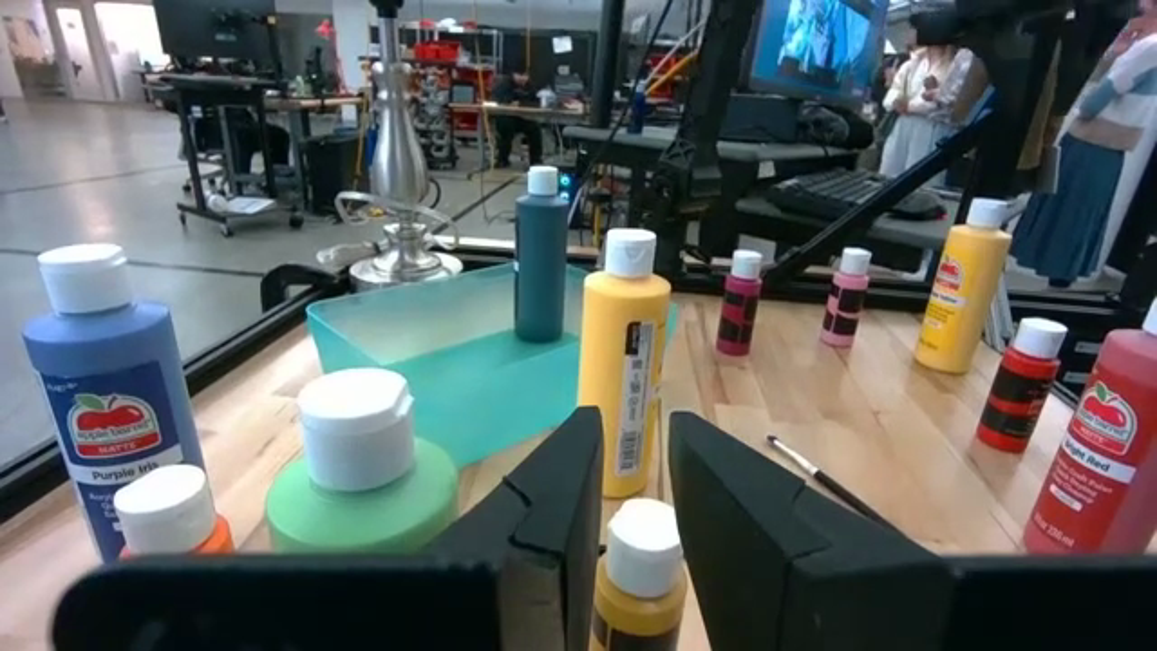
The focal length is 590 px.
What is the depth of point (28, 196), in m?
3.707
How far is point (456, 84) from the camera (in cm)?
454.9
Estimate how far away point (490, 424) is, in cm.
40.1
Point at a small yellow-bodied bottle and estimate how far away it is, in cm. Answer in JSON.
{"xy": [640, 575], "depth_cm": 19.1}
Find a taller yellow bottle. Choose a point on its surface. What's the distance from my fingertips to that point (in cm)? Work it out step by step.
Where the fingertips would meet: at (638, 433), depth ~ 11.0 cm
Taller yellow bottle: at (624, 290), depth ~ 32.0 cm
Forward = object depth - fingertip depth = 32.0 - 11.0 = 21.0 cm
Right of the fingertips ~ 1.2 cm
Down from the fingertips ~ -4.1 cm
Straight-line distance = sqrt(forward**2 + right**2 + down**2) = sqrt(21.0**2 + 1.2**2 + (-4.1)**2) = 21.4 cm
